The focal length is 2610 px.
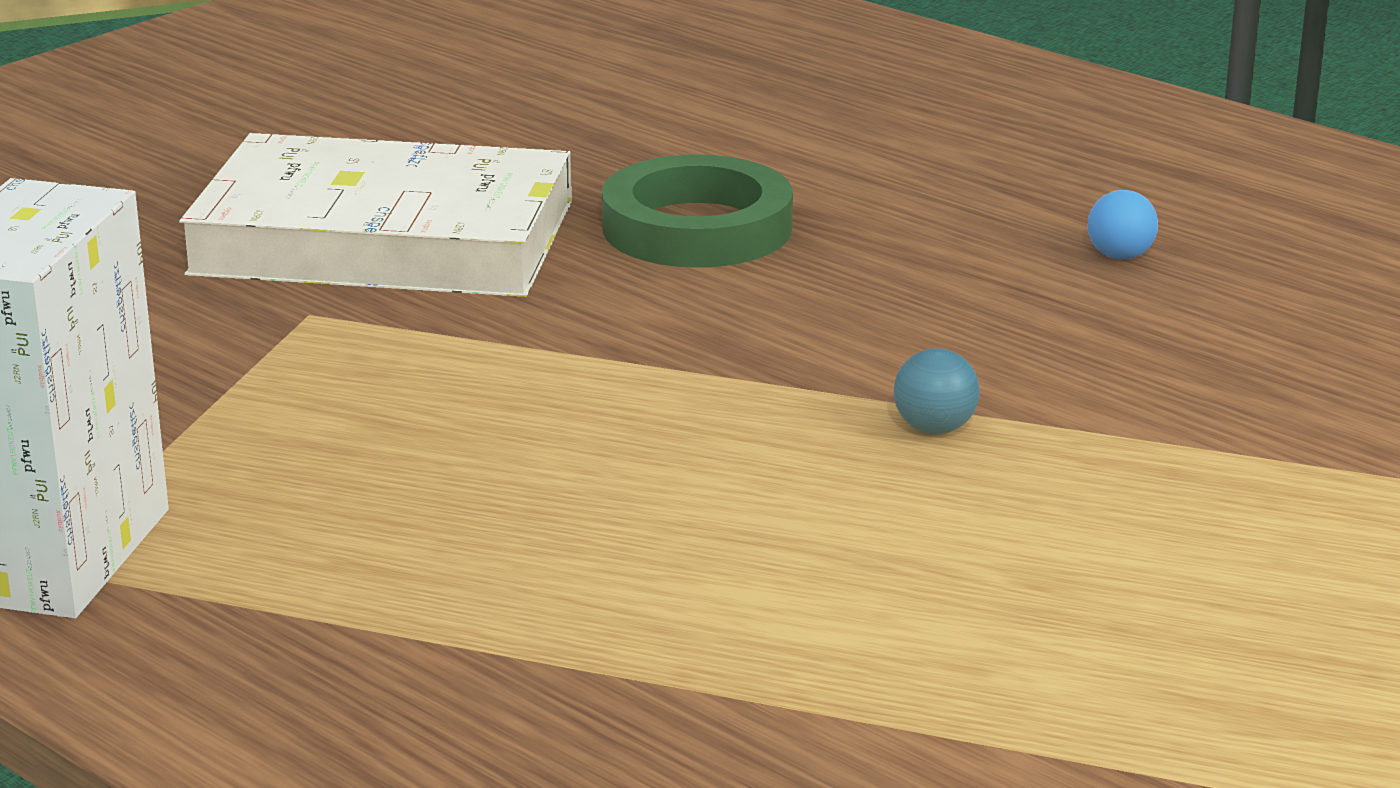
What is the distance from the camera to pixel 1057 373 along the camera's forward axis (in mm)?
1367

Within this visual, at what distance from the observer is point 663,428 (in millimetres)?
1311

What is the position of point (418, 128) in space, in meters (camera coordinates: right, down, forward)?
(-0.181, -0.171, 1.675)

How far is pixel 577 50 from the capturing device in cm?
180.5

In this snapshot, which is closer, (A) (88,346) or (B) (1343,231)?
(A) (88,346)

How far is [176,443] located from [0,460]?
18.0 centimetres

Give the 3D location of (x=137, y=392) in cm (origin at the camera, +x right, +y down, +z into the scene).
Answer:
(-25.6, -0.1, 118.7)

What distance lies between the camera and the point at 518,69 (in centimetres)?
177.2

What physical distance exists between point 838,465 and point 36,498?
0.386 meters

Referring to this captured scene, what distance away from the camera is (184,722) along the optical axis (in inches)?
42.55

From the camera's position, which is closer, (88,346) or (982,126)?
(88,346)

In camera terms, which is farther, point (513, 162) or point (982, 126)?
point (982, 126)

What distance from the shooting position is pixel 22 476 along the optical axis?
1.122 meters

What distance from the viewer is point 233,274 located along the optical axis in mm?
1471

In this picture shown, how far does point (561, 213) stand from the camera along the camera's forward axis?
5.080ft

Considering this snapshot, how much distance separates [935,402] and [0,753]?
1.550 feet

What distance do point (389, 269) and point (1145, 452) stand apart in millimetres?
438
